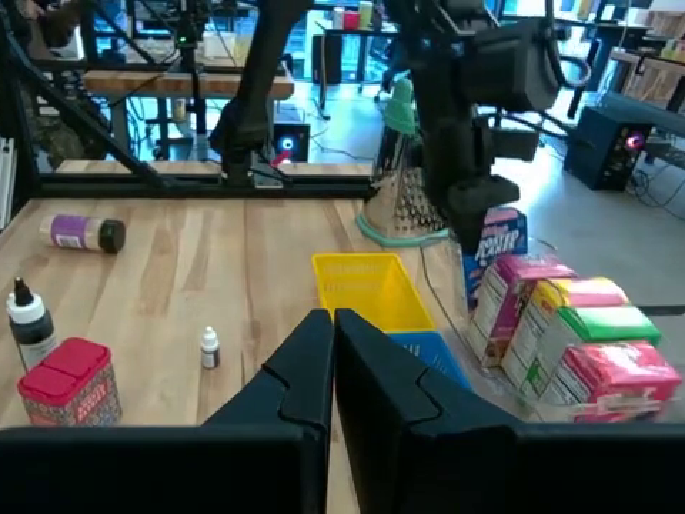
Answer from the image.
distance from the surface at column 635, row 394 to the surface at column 490, row 260:
19 centimeters
estimated 3D distance, the surface at column 681, row 220 to the surface at column 565, row 244:
100 centimeters
the surface at column 102, row 73 camera distance:
155 centimeters
the surface at column 122, row 296–the surface at column 54, row 387 distance:
24 centimeters
the surface at column 635, row 394 z-depth:
37 centimeters
the surface at column 54, row 387 z distance from camera:
34 centimeters
deeper object, the surface at column 681, row 220 vs the surface at column 490, row 260:
the surface at column 681, row 220
